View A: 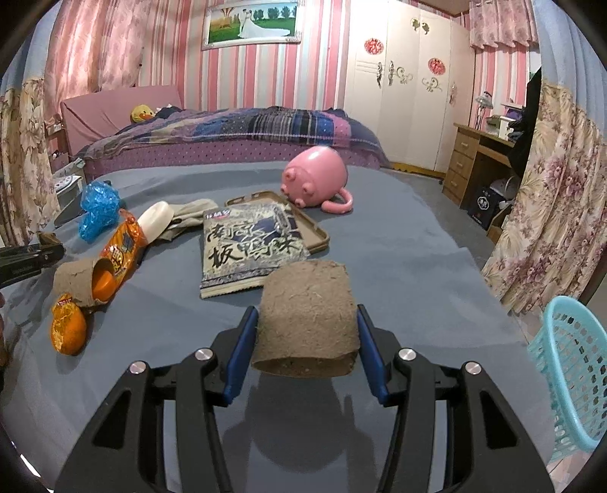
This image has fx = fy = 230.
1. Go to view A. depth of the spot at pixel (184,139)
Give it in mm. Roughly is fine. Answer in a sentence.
From where the picture was taken, the spot at pixel (184,139) is about 1062 millimetres away.
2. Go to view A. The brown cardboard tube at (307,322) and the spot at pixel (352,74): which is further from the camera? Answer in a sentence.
Between the brown cardboard tube at (307,322) and the spot at pixel (352,74), the object deeper in the scene is the spot at pixel (352,74).
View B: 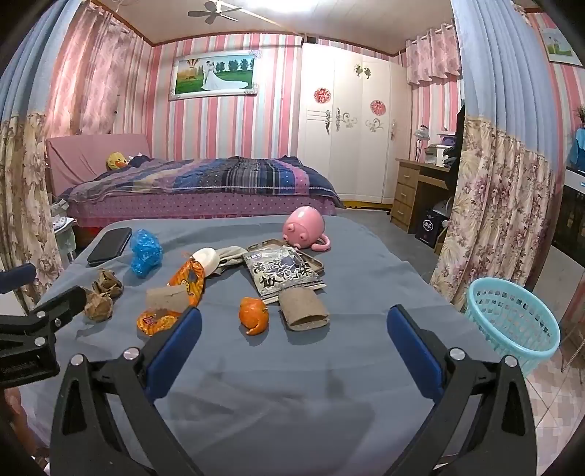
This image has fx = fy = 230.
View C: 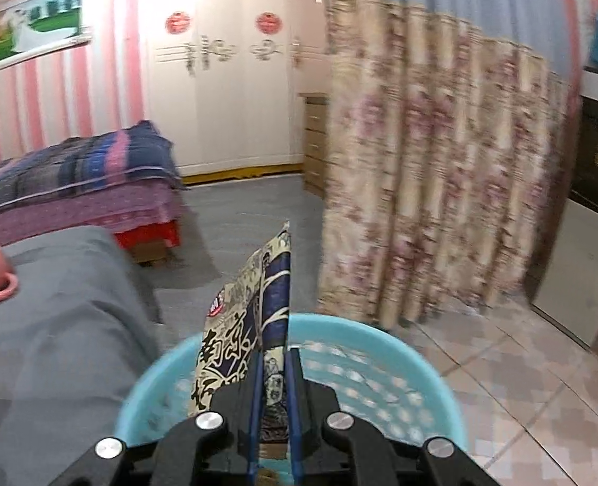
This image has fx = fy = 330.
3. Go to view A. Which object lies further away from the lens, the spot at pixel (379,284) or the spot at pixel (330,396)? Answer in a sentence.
Seen from the camera, of the spot at pixel (379,284) and the spot at pixel (330,396) the further one is the spot at pixel (379,284).
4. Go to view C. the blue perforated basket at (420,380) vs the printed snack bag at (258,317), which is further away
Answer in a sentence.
Of the blue perforated basket at (420,380) and the printed snack bag at (258,317), the more remote from the camera is the blue perforated basket.
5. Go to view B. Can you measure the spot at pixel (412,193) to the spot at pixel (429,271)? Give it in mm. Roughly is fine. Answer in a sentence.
Going straight from the spot at pixel (412,193) to the spot at pixel (429,271) covers 942 millimetres.
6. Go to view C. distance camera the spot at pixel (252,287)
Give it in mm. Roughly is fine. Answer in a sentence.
In camera coordinates, the spot at pixel (252,287) has a depth of 151 millimetres.
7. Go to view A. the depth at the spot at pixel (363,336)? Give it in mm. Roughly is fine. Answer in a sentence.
The spot at pixel (363,336) is at a depth of 95 millimetres.
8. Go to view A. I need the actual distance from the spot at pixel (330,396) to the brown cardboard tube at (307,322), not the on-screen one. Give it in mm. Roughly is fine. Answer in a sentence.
The real-world distance between the spot at pixel (330,396) and the brown cardboard tube at (307,322) is approximately 60 millimetres.
